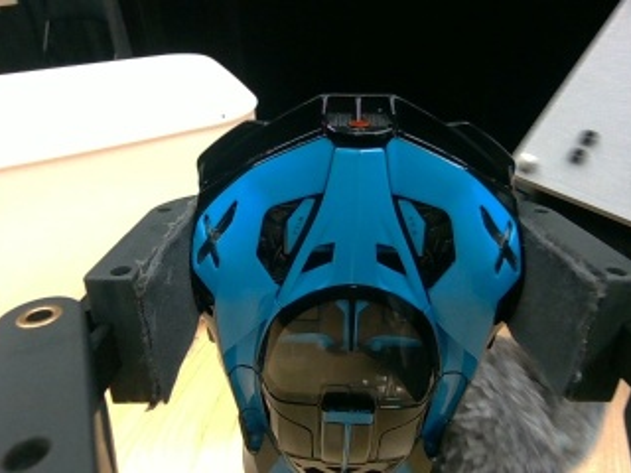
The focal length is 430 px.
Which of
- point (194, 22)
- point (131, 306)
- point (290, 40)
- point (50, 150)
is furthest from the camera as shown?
point (194, 22)

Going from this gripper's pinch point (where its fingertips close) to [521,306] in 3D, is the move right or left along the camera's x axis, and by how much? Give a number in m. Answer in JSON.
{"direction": "right", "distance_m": 0.032}

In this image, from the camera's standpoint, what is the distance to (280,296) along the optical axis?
0.084m

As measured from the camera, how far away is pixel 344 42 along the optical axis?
89.4 cm

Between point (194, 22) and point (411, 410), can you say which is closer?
point (411, 410)

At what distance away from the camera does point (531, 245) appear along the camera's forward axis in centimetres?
8.5

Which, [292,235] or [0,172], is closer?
[292,235]

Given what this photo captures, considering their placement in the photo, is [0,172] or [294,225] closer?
[294,225]

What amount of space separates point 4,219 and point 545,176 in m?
0.261

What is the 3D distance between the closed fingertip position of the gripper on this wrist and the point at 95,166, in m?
0.170

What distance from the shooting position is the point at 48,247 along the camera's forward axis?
0.803 ft

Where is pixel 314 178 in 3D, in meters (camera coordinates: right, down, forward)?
(0.000, -0.011, 0.078)

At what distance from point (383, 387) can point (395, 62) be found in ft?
2.791

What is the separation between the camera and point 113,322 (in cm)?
7.3

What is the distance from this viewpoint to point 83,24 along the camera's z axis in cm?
182.2

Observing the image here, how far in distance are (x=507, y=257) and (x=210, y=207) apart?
5.9cm

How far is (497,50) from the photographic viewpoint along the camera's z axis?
27.91 inches

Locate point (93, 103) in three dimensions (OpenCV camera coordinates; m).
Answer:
(-0.159, -0.095, 0.307)

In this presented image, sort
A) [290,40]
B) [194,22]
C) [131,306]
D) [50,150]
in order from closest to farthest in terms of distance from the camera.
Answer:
[131,306] < [50,150] < [290,40] < [194,22]

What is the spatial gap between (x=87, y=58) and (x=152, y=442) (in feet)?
6.945

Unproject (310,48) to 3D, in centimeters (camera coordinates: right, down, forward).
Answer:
(-1.1, -42.3, 95.9)

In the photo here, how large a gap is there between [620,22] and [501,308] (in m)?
0.122

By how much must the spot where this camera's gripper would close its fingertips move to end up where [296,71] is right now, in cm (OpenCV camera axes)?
(-5.5, -39.2, 90.1)

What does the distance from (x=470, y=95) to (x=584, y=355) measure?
78.9 centimetres

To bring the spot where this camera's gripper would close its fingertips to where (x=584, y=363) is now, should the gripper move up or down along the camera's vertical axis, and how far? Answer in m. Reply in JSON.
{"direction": "down", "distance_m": 0.020}

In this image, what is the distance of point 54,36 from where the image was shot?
1.989m

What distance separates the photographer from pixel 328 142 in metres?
0.076
